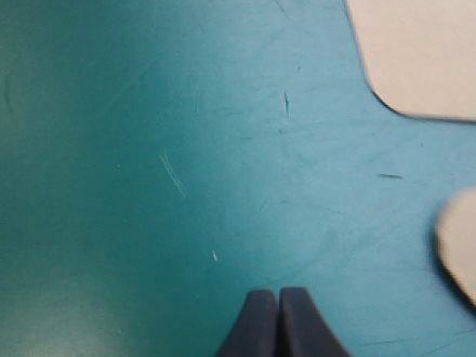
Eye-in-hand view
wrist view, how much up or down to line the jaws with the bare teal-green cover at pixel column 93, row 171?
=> Nudge it 0.6 cm up.
